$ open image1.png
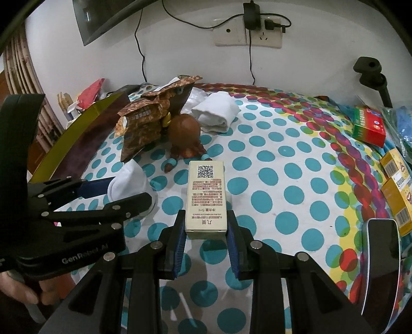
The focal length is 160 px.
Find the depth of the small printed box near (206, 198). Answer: around 114 millimeters
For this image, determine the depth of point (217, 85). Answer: around 393 millimeters
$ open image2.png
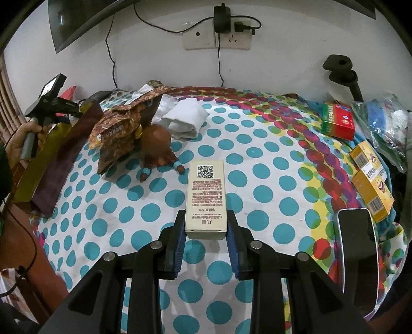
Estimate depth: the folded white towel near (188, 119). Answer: around 226 millimeters
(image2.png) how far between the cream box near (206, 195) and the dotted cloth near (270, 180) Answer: around 112 millimeters
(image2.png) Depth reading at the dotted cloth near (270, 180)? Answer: around 190 millimeters
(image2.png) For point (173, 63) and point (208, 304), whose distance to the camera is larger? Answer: point (173, 63)
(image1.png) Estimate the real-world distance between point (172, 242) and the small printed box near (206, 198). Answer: around 43 millimeters
